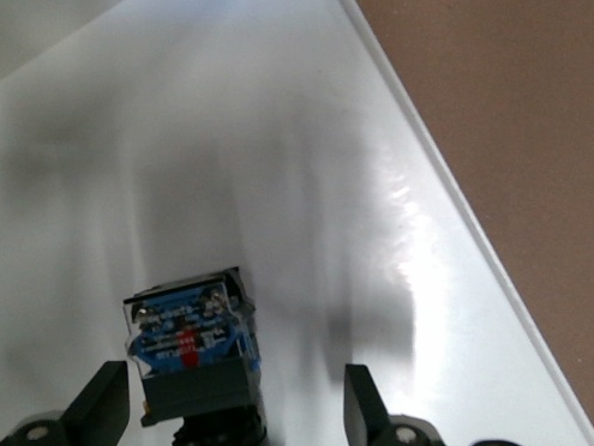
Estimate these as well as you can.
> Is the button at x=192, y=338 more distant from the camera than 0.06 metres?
yes
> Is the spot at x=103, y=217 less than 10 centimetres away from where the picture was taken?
no
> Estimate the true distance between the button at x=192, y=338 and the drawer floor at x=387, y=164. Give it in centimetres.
The distance is about 12 centimetres.
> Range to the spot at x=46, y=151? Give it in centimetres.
19 centimetres, roughly.
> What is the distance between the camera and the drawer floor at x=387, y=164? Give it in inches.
Approximately 8 inches.
